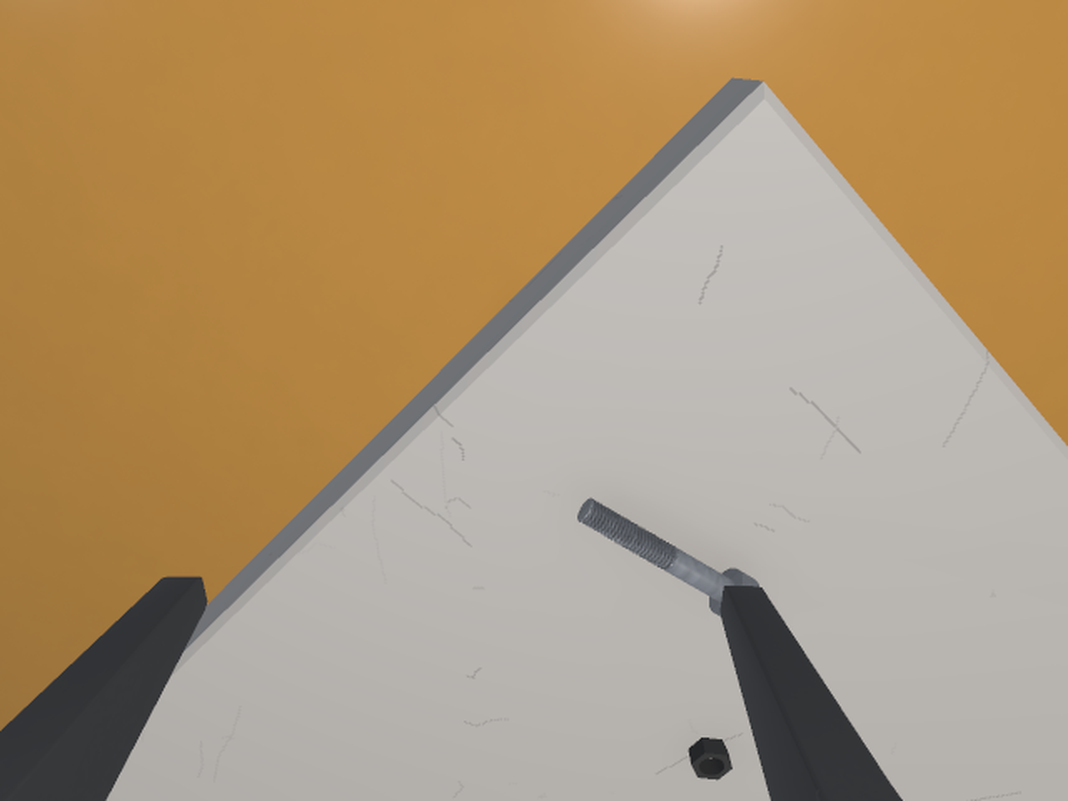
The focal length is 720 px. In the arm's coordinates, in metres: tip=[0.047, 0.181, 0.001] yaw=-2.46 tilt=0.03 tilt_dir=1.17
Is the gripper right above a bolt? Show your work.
Bolt: at (661, 553)
Where the gripper would land: (495, 419)
Error right in the picture: about 0.036 m
Error up in the picture: about -0.028 m
Picture right, in the arm's axes = (cos(yaw), sin(yaw)) = (cos(-2.46), sin(-2.46)) = (-0.777, -0.630)
Picture up, in the arm's axes = (-sin(yaw), cos(yaw)) = (0.630, -0.777)
Move = error right * picture right + error up * picture up = 0.036 * (-0.777, -0.630) + (-0.028) * (0.630, -0.777) = (-0.046, -0.001) m
Target = tip + move = (0.047, 0.181) + (-0.046, -0.001) = (0.001, 0.180) m
Length of the move = sqrt((-0.046)^2 + (-0.001)^2) = 0.046 m
Lined up (within 0.02 m)? 0.046 >= 0.02, so no
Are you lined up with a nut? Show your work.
Nut: at (715, 760)
Where the gripper would land: (495, 419)
Error right in the picture: about 0.058 m
Error up in the picture: about -0.101 m
Picture right, in the arm's axes = (cos(yaw), sin(yaw)) = (cos(-2.46), sin(-2.46)) = (-0.777, -0.630)
Picture up, in the arm's axes = (-sin(yaw), cos(yaw)) = (0.630, -0.777)
Move = error right * picture right + error up * picture up = 0.058 * (-0.777, -0.630) + (-0.101) * (0.630, -0.777) = (-0.109, 0.042) m
Target = tip + move = (0.047, 0.181) + (-0.109, 0.042) = (-0.062, 0.223) m
Length of the move = sqrt((-0.109)^2 + 0.042^2) = 0.117 m
Lined up (within 0.02 m)? 0.117 >= 0.02, so no
